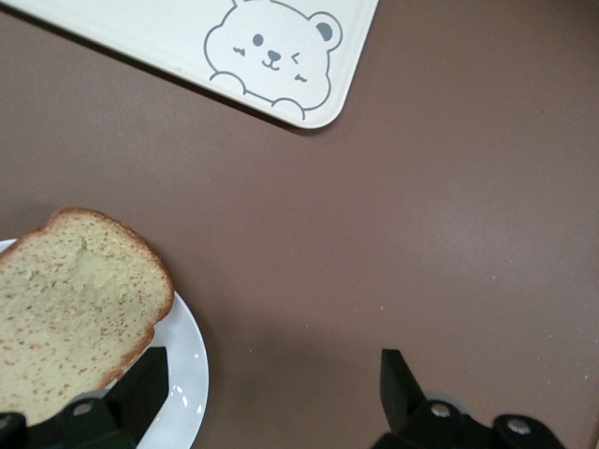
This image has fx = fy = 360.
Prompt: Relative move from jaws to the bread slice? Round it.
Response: left 13 cm, up 1 cm, forward 8 cm

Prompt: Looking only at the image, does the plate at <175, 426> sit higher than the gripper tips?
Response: no

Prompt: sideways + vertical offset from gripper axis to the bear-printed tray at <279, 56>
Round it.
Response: left 1 cm, up 19 cm

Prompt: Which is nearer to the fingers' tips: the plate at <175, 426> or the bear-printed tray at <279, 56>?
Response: the plate

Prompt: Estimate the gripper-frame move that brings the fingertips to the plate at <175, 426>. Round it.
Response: left 9 cm, down 11 cm, forward 11 cm

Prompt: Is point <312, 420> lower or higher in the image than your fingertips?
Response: lower

